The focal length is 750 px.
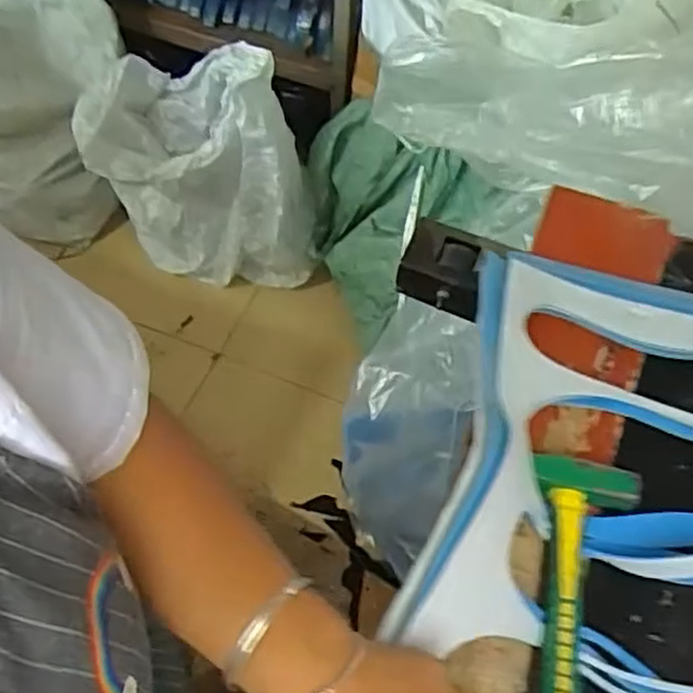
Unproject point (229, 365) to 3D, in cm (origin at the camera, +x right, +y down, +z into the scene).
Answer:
(-26.6, 4.2, 170.9)

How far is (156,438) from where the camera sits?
40.5 centimetres

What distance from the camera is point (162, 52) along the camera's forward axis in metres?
1.612

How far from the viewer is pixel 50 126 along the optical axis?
4.897ft

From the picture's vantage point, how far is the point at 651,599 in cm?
51.6

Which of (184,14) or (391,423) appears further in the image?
(184,14)

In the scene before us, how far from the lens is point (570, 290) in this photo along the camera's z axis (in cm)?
60.4

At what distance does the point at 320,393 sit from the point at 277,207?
1.364 ft

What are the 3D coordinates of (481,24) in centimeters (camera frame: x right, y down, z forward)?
(19.2, -45.9, 106.6)

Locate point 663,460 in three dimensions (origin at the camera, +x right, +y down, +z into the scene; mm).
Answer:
(241, 87, 571)

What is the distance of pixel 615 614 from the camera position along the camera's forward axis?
513mm

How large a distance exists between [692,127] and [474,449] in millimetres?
376

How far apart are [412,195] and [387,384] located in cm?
58.1

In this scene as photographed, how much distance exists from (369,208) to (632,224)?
0.879 metres

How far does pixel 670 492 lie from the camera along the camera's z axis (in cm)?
56.8

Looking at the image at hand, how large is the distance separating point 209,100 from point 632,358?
114.8 cm

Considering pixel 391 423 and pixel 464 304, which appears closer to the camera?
pixel 464 304

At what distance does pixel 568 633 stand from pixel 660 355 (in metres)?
0.252

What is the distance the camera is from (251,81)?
4.149 feet

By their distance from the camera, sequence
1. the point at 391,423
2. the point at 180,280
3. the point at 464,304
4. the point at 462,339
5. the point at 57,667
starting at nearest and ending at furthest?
the point at 57,667, the point at 464,304, the point at 462,339, the point at 391,423, the point at 180,280

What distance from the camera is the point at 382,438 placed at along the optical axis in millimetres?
1085

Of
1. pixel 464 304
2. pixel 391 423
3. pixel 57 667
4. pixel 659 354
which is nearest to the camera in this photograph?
pixel 57 667

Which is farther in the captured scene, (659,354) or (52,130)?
(52,130)
